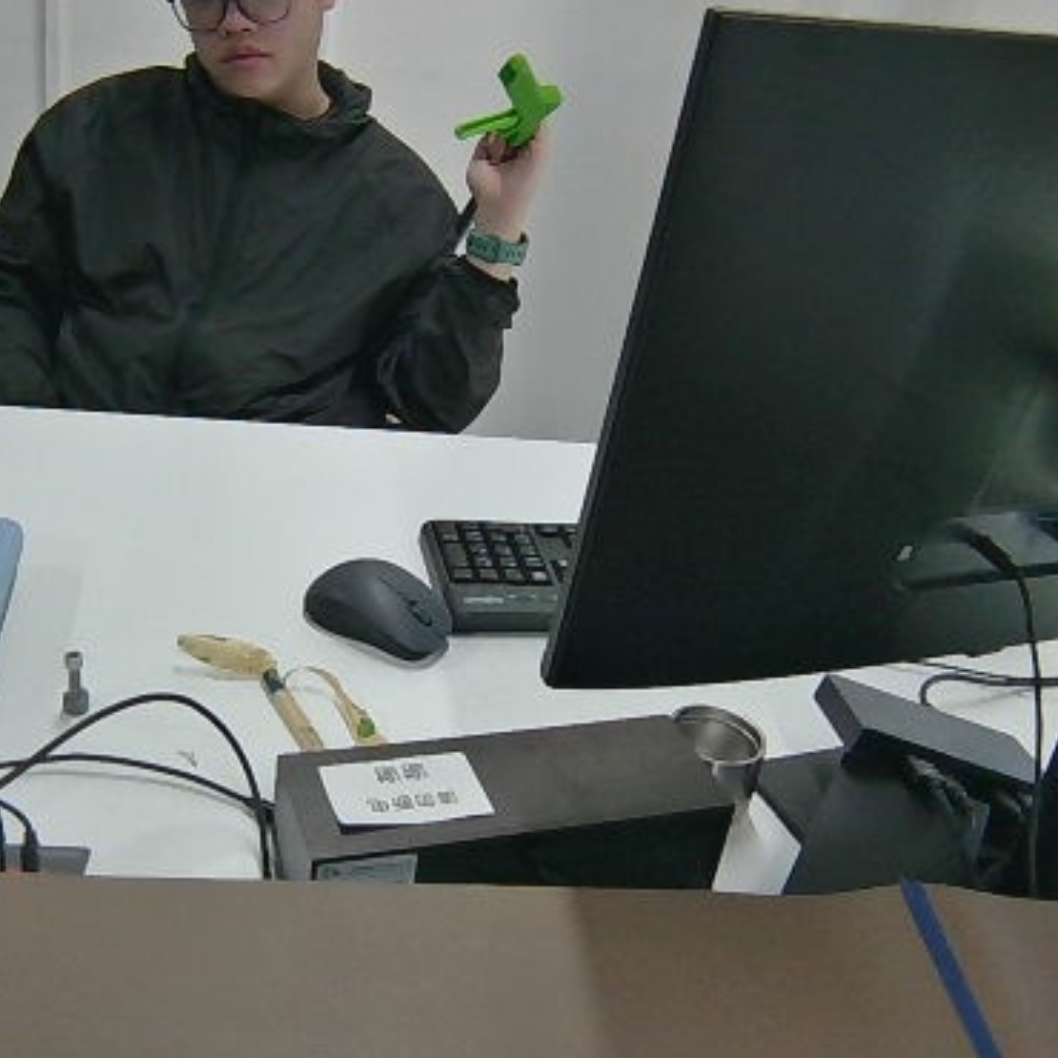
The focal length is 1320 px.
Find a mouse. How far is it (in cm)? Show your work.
Location: (376, 604)
Endpoints: (316, 580), (447, 630)
Size in the image = √((447 − 316)² + (630 − 580)²) = 140 px
Actual size ≈ 9.7 cm
Depth = focal length × actual size / size in the image = 1320 × 9.7 / 140 = 91.5 cm
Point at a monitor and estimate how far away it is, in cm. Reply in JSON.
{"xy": [953, 261], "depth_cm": 56.2}
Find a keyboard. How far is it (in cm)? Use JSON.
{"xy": [496, 570], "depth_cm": 96.9}
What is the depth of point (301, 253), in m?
1.463
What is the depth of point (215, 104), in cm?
146.5
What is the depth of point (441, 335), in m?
1.435
